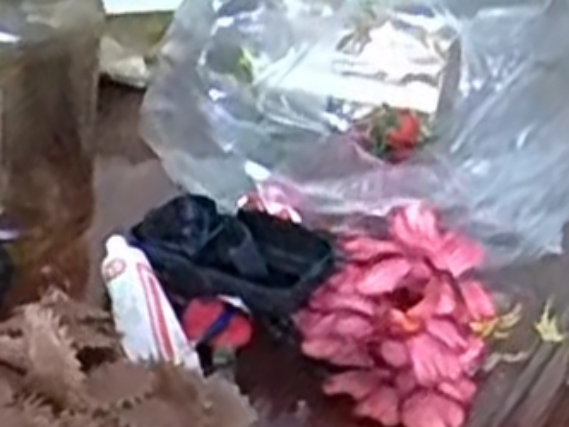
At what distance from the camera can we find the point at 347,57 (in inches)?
30.58

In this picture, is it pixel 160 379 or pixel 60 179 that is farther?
pixel 60 179

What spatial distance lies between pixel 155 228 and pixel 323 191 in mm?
93

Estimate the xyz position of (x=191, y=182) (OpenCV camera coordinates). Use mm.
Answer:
(-53, -18, 698)

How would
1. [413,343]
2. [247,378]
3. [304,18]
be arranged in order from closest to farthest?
[413,343], [247,378], [304,18]

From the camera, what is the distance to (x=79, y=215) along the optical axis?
0.658 meters

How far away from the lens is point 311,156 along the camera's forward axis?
641 millimetres

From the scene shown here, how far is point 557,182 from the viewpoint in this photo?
721 mm

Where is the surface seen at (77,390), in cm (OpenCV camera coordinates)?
(-8.5, 7.2, 50.2)

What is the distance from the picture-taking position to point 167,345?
23.44 inches

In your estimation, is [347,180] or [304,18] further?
[304,18]

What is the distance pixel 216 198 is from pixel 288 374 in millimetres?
108

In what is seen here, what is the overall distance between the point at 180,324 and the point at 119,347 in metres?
0.037

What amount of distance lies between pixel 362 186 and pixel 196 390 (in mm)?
154

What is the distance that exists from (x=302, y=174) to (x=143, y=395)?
178 millimetres

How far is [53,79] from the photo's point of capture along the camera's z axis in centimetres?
62.7

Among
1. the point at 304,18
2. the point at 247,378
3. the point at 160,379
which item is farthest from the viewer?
the point at 304,18

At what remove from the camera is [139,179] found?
89.0 cm

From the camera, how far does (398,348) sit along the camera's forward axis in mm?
594

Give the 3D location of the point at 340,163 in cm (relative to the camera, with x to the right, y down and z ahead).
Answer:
(2.9, -2.6, 64.2)

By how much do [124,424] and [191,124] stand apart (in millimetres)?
229

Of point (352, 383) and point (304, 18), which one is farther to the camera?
point (304, 18)

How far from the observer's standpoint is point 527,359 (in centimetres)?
64.8
